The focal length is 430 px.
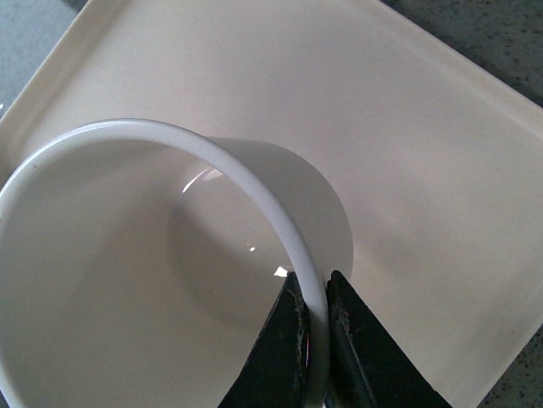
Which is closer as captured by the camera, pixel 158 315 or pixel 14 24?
pixel 158 315

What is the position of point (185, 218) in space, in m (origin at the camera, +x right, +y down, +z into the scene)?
(-0.036, 0.006, 0.183)

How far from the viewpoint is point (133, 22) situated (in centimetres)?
25.4

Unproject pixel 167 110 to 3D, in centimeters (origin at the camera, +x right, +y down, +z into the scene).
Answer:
(-6.0, -5.4, 24.7)

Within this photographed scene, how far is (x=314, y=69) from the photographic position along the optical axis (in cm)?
23.7

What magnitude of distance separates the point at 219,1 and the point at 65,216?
0.176 m

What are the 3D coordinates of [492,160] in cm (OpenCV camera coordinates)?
(11.6, -2.3, 22.1)

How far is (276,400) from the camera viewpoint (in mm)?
64

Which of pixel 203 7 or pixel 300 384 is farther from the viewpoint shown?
pixel 203 7

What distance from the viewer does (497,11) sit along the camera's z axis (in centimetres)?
22.6

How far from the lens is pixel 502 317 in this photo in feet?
0.712

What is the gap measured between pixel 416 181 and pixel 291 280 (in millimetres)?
155

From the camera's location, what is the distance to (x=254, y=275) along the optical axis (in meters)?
0.182

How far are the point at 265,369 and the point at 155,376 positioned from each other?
0.086m

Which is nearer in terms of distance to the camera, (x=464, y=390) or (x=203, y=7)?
(x=464, y=390)

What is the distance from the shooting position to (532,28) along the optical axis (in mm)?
223

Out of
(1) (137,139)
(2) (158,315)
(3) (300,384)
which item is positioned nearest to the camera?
(3) (300,384)

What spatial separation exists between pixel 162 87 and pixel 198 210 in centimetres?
10.1

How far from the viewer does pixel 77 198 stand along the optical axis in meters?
0.124

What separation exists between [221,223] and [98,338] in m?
0.067

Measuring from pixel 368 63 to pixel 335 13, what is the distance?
3.4 cm

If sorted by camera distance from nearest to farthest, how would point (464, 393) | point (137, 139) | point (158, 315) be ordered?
1. point (137, 139)
2. point (158, 315)
3. point (464, 393)

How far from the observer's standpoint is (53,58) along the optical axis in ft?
0.815
